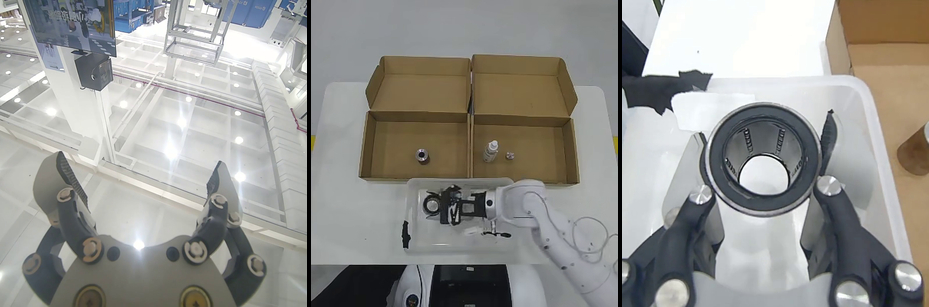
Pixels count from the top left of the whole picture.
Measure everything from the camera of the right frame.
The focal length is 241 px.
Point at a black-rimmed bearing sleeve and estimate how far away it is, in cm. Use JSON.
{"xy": [762, 206], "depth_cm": 9.8}
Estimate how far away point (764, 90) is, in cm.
17.3
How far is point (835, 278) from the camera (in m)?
0.06
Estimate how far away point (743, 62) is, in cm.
30.9
